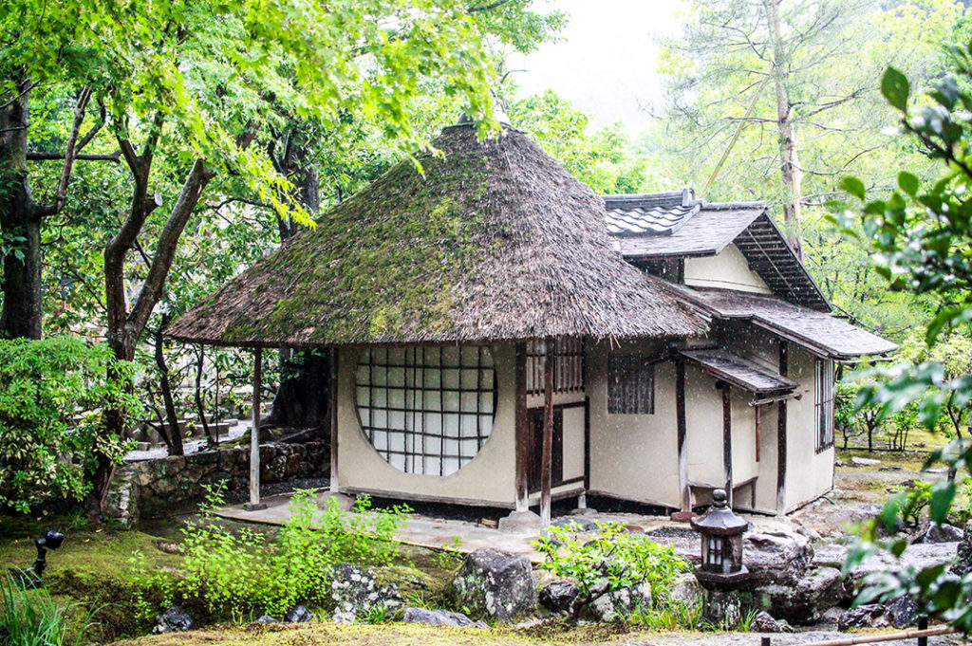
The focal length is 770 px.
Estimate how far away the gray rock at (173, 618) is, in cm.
610.9
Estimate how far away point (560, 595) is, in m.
6.715
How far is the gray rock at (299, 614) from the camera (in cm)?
628.5
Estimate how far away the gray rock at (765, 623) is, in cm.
676.2
